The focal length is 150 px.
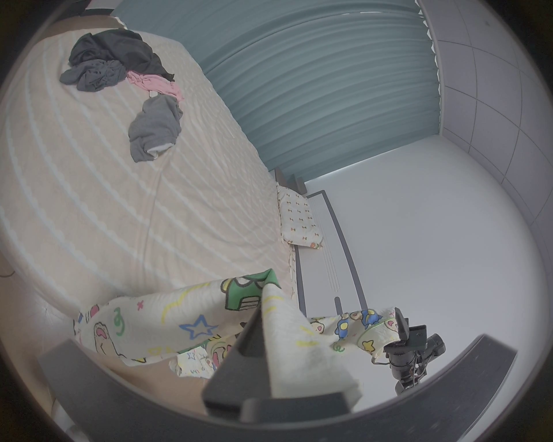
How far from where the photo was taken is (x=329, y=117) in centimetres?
135.7

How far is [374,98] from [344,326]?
2.005m

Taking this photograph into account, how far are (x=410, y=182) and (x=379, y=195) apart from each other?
400mm

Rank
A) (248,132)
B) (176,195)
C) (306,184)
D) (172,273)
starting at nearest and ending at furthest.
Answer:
(172,273), (176,195), (248,132), (306,184)

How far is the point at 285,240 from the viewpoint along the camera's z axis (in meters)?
1.149

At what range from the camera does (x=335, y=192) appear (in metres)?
1.594

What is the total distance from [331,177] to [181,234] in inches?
71.55

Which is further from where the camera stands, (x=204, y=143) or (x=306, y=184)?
(x=306, y=184)

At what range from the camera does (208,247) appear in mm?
455

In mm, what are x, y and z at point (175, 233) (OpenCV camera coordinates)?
(-269, 34, 358)

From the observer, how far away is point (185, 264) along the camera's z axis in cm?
35.2

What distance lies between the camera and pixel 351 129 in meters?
1.428

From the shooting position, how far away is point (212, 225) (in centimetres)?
50.5

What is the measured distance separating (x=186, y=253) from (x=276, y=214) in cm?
88.3

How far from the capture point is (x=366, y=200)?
133.7cm

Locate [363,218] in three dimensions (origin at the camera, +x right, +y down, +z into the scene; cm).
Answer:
(79.4, -2.0, 123.5)

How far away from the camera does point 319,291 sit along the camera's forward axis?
1012 millimetres

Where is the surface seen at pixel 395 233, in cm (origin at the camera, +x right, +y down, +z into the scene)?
(96.6, 10.5, 100.1)

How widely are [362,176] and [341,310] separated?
4.698 ft

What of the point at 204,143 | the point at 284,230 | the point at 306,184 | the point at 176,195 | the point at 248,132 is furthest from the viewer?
the point at 306,184

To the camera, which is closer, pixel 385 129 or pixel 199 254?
pixel 199 254

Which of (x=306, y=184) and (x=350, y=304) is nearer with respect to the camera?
(x=350, y=304)

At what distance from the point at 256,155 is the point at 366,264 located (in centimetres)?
130.2
